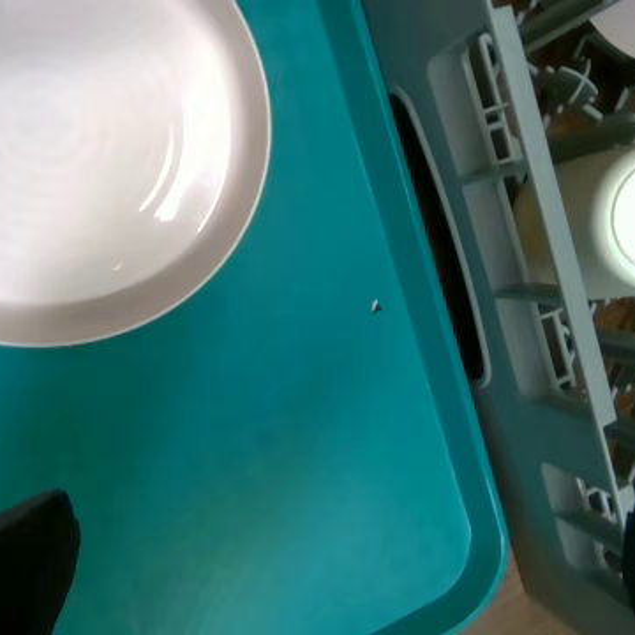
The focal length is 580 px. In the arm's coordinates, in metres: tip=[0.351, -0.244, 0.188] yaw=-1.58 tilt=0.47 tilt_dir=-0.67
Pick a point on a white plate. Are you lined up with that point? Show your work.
White plate: at (27, 138)
Spot straight below the gripper: (231, 352)
Gap right in the picture ≈ -0.085 m
Gap up in the picture ≈ 0.094 m
Picture right, in the arm's axes = (cos(yaw), sin(yaw)) = (cos(-1.58), sin(-1.58)) = (-0.009, -1.000)
Picture up, in the arm's axes = (-sin(yaw), cos(yaw)) = (1.000, -0.009)
Move = gap right × picture right + gap up × picture up = -0.085 × (-0.009, -1.000) + 0.094 × (1.000, -0.009) = (0.095, 0.084) m
Target = tip + move = (0.351, -0.244) + (0.095, 0.084) = (0.446, -0.160) m
Length of the move = √(0.095² + 0.084²) = 0.127 m
Lined up (within 0.02 m)? 0.127 ≥ 0.02, so no
